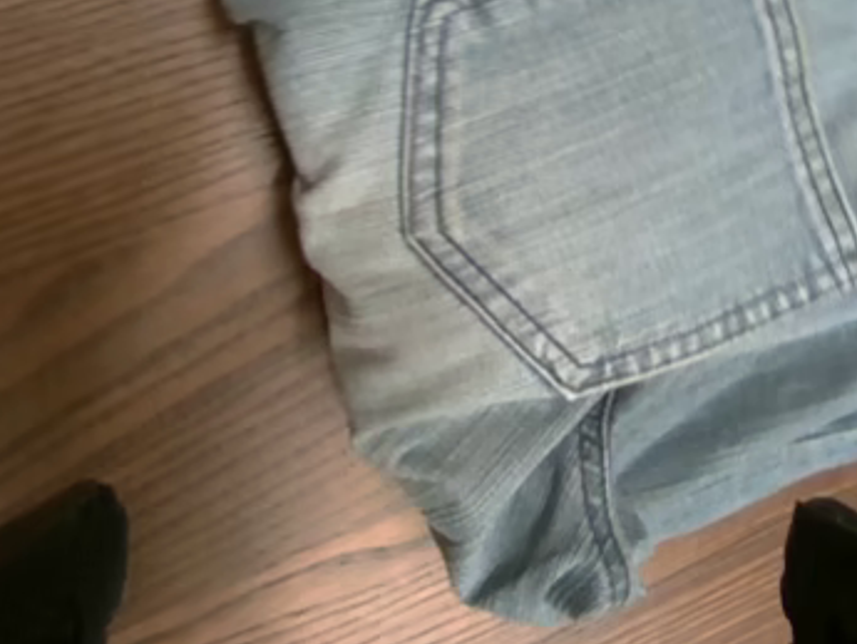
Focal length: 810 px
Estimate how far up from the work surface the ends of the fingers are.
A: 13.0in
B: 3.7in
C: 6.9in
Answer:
C
